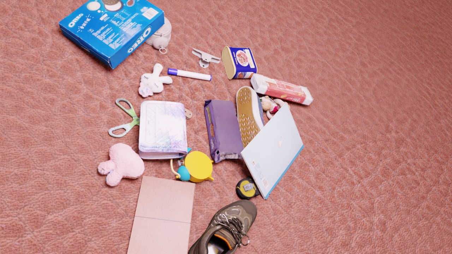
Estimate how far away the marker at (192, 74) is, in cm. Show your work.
Edge pixels: (167, 71), (211, 78)
True size across the view ≈ 14.4 cm
Size in pixels = √((211 − 167)² + (78 − 71)²) = 45 px
Focal length ≈ 320 px
Distance = focal length × true size / size in pixels = 320 × 14.4 / 45 = 102.4 cm
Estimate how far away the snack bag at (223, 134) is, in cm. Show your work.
Edge pixels: (218, 100), (228, 158)
True size across the view ≈ 17.9 cm
Size in pixels = √((228 − 218)² + (158 − 100)²) = 59 px
Distance = focal length × true size / size in pixels = 320 × 17.9 / 59 = 97.1 cm
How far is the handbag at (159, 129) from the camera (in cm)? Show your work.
Edge pixels: (162, 101), (162, 159)
True size across the view ≈ 15.9 cm
Size in pixels = 159 − 101 = 58 px
Distance = focal length × true size / size in pixels = 320 × 15.9 / 58 = 87.7 cm
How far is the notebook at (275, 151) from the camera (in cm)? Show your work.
Edge pixels: (286, 104), (264, 198)
True size across the view ≈ 29.5 cm
Size in pixels = √((286 − 264)² + (198 − 104)²) = 97 px
Distance = focal length × true size / size in pixels = 320 × 29.5 / 97 = 97.3 cm
